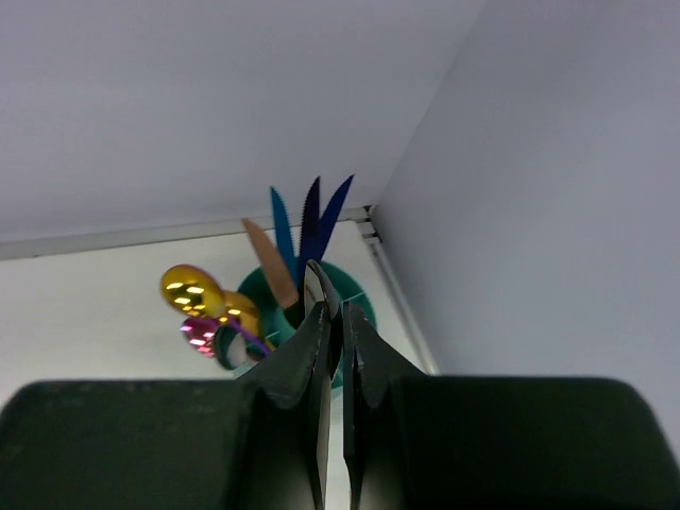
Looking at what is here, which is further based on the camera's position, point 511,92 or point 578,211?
point 511,92

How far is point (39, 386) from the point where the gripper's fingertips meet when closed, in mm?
118

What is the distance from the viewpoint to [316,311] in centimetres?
13.2

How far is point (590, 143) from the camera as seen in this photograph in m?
0.35

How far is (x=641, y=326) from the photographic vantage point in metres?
0.33

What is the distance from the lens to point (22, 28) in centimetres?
31.6

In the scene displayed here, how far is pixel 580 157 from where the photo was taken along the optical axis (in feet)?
1.19

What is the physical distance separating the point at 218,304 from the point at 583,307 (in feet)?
1.05

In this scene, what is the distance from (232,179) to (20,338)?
0.909 ft

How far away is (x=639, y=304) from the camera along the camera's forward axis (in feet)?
1.09

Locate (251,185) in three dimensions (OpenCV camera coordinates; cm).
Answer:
(-10.9, -8.7, 53.7)

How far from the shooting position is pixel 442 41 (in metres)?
0.46

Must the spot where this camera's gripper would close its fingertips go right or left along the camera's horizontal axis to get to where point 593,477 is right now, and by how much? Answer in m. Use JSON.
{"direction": "right", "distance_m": 0.018}

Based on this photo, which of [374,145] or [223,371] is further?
[374,145]

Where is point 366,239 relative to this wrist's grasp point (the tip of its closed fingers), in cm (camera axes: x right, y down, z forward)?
(4.5, -4.1, 48.2)

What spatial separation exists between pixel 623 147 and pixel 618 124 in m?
0.02

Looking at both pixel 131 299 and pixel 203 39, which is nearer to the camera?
pixel 203 39

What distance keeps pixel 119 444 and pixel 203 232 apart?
543 mm

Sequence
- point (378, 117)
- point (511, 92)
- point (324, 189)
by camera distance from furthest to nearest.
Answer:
1. point (324, 189)
2. point (378, 117)
3. point (511, 92)

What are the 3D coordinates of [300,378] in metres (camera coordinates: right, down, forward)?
(-0.007, 0.024, 0.081)

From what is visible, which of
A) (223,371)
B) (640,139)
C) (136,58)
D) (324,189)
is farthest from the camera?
(324,189)

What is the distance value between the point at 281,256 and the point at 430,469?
322mm

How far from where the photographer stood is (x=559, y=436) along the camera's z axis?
31 mm

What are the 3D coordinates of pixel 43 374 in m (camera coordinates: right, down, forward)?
(-0.283, 0.117, 0.400)

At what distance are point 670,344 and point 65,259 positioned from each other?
58.6 cm

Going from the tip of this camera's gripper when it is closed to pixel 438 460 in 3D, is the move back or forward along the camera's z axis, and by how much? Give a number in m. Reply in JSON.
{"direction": "back", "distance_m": 0.117}

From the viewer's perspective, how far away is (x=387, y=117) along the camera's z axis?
52.2cm
